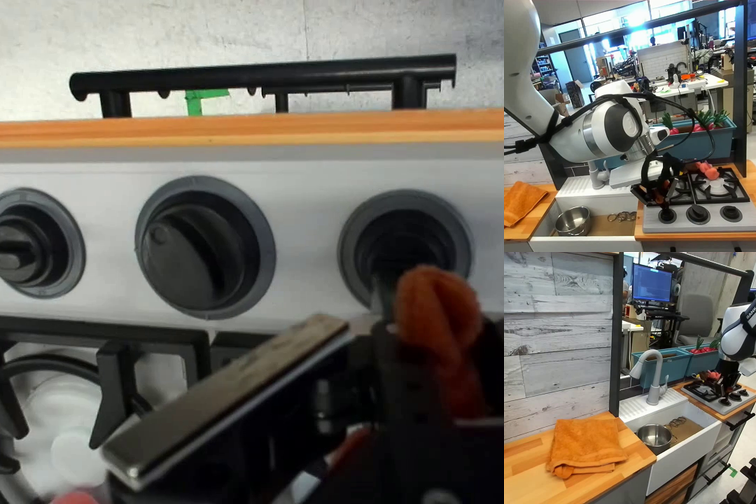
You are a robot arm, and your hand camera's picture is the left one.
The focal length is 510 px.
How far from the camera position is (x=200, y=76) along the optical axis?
253 mm

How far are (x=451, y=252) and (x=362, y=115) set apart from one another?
0.060 metres

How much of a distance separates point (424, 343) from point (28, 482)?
23.8 cm

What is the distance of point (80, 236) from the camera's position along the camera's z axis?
0.749 feet

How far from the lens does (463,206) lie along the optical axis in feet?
0.556

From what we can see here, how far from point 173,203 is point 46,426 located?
13.6 centimetres

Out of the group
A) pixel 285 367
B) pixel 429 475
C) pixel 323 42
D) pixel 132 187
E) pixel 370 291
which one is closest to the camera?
pixel 429 475

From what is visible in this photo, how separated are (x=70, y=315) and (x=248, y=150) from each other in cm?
11.4

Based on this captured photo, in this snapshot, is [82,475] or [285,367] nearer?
[285,367]

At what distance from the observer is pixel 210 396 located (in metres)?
0.103

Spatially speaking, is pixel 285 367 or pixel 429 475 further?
pixel 285 367

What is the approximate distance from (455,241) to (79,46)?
0.824 meters

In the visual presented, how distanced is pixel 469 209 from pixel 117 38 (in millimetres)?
782

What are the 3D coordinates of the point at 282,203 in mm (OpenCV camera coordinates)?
(11, -18, 190)

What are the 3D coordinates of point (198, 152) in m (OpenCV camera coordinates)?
(-0.019, -0.038, 0.200)

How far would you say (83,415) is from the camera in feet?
0.823

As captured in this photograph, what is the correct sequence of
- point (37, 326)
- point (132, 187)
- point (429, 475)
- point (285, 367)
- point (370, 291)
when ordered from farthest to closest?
point (37, 326) > point (132, 187) > point (370, 291) > point (285, 367) > point (429, 475)

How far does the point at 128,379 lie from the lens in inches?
8.94

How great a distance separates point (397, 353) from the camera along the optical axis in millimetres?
112

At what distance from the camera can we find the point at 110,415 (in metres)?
0.231

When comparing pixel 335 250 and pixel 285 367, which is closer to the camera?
pixel 285 367

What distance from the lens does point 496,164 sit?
161mm

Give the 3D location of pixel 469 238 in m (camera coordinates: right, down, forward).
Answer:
(0.076, -0.005, 0.171)
